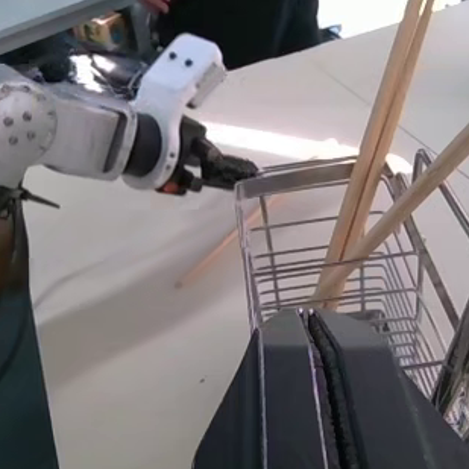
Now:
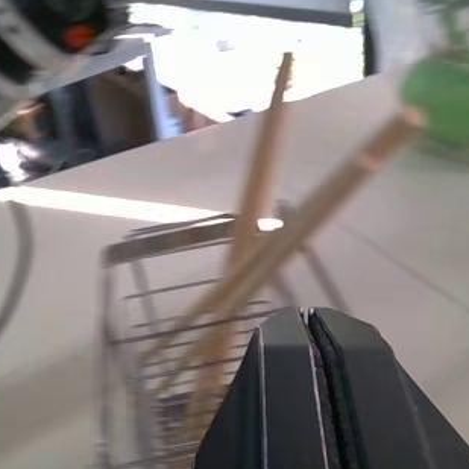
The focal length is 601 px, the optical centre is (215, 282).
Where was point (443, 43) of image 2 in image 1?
out of view
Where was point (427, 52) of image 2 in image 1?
out of view
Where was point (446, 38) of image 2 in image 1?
out of view
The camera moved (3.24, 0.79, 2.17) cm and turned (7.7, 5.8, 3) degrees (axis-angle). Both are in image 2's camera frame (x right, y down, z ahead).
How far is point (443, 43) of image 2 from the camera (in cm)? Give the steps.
Same point in image 1: out of view, so can't triangulate
Depth by eye ≈ 57.1 cm
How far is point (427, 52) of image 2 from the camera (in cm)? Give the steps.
Same point in image 1: out of view, so can't triangulate
Depth by eye ≈ 58.9 cm
